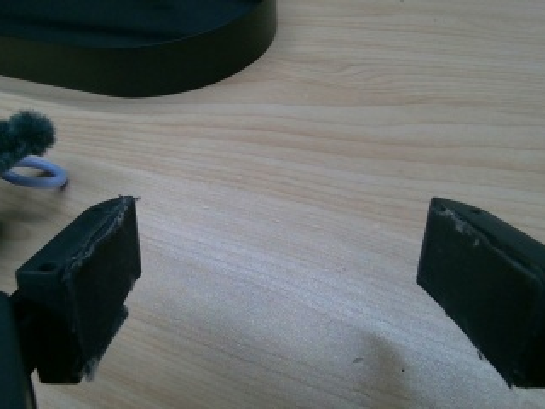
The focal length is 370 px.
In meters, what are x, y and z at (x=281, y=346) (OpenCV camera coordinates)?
(0.003, 0.045, 0.116)

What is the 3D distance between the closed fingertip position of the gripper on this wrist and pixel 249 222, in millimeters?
36

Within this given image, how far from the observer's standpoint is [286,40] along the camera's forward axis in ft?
0.777

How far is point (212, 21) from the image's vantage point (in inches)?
9.97

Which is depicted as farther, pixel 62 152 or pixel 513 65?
pixel 513 65

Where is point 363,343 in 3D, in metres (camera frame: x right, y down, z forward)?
(0.028, 0.043, 0.117)

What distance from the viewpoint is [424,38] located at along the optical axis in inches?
9.10

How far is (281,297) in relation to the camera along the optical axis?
0.416 ft

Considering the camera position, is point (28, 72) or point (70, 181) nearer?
point (70, 181)

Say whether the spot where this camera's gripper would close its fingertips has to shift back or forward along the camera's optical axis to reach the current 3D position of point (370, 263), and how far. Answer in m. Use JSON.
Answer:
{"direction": "forward", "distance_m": 0.021}

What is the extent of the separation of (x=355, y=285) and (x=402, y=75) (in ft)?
0.434

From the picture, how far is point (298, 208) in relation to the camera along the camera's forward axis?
150 mm

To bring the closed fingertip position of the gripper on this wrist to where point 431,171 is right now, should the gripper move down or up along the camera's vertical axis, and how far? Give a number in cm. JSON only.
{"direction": "up", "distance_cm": 2.1}

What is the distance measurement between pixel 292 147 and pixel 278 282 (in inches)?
2.72

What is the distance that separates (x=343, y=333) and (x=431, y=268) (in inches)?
1.56

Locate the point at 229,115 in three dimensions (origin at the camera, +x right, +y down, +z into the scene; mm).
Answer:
(-23, -46, 190)

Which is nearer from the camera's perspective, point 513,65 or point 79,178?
point 79,178

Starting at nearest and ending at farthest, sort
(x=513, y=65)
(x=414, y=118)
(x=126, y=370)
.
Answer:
(x=126, y=370)
(x=414, y=118)
(x=513, y=65)

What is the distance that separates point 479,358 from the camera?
11.3 centimetres

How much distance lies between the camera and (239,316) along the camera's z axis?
0.123 meters

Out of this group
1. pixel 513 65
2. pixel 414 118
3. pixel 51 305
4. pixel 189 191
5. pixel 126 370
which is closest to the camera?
pixel 51 305

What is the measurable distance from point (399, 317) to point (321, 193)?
5.7cm

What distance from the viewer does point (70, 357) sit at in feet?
0.211

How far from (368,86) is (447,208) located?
13.3 cm

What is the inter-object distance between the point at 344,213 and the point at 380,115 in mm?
65

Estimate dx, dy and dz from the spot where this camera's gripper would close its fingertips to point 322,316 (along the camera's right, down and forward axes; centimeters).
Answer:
(1.5, 3.0, 1.0)

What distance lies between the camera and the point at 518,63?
8.26 inches
